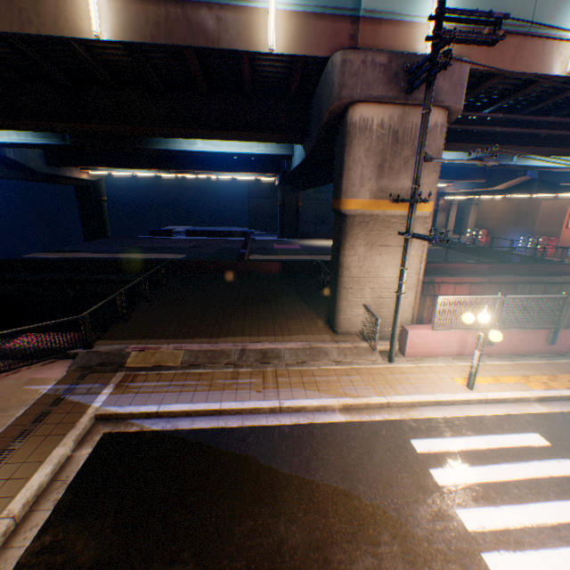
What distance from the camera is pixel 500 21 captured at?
693cm

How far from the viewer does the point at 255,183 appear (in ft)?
159

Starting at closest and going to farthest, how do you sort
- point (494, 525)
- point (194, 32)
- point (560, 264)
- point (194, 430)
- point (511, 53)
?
point (494, 525), point (194, 430), point (194, 32), point (511, 53), point (560, 264)

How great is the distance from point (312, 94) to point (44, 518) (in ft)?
49.3

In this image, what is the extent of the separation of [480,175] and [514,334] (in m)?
27.8

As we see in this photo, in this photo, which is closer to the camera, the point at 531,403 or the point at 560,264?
the point at 531,403

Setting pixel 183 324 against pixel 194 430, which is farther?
pixel 183 324

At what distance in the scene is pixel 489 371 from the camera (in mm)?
8945

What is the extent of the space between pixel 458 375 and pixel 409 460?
392 centimetres

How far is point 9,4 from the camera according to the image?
788 centimetres

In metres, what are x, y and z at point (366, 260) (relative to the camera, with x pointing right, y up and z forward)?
(2.89, 0.87, 10.12)

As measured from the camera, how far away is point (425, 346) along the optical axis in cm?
956

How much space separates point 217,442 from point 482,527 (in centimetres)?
505

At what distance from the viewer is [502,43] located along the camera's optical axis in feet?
30.3

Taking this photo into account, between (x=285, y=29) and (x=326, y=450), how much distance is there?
1159 cm

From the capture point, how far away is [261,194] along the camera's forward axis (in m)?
49.0

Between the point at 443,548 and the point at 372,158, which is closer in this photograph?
the point at 443,548

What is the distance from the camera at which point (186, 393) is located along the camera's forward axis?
24.8 feet

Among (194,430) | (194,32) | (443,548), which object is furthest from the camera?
(194,32)

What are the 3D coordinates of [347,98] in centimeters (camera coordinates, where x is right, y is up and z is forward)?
(188, 560, 855)

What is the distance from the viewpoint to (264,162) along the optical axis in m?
28.1

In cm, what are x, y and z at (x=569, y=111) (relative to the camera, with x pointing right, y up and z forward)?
(1253, 763, 1255)

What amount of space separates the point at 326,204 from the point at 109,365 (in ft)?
154
